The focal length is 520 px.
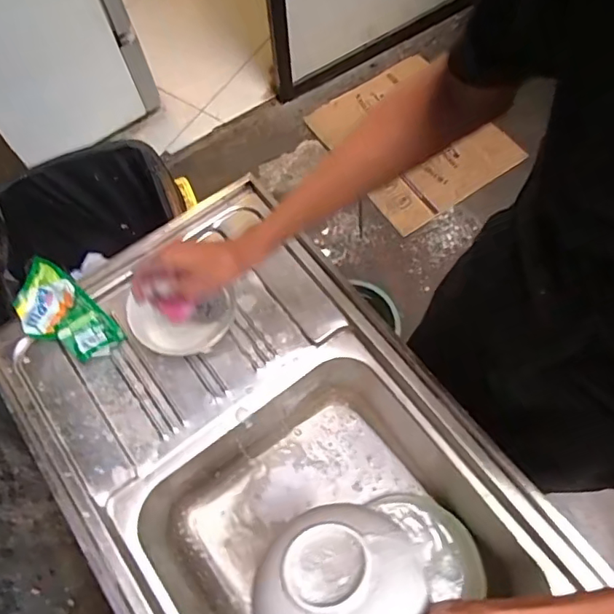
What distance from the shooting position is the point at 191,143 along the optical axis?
1.744m

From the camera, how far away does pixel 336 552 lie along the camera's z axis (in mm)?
465

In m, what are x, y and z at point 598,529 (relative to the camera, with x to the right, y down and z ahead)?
(0.746, 0.569, 1.309)

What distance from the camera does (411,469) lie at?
81.1 centimetres

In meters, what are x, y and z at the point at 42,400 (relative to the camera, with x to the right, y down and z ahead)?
(-0.358, 0.126, 0.688)

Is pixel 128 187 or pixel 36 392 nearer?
pixel 36 392

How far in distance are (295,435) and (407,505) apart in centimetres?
20.2

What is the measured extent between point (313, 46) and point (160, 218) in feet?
2.874

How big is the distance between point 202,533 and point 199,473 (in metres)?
0.094

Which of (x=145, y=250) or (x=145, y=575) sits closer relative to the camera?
(x=145, y=575)

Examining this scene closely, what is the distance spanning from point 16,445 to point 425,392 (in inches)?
23.07

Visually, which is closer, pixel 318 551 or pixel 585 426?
pixel 318 551

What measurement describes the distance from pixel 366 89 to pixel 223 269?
4.804 feet

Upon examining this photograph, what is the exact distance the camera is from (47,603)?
56.1 centimetres

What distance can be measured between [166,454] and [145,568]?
13.9cm

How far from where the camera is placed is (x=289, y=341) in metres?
0.728

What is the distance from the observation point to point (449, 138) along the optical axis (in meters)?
0.468

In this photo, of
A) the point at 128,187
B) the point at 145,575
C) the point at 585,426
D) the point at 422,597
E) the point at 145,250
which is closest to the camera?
the point at 422,597

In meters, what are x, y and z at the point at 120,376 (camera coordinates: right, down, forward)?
(-0.260, 0.097, 0.711)

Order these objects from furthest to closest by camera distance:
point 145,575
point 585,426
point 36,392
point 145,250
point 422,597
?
point 145,250, point 36,392, point 145,575, point 585,426, point 422,597

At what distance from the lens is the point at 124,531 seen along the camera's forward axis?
0.640 m

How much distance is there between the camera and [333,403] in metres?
0.846

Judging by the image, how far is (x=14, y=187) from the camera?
106.8 cm
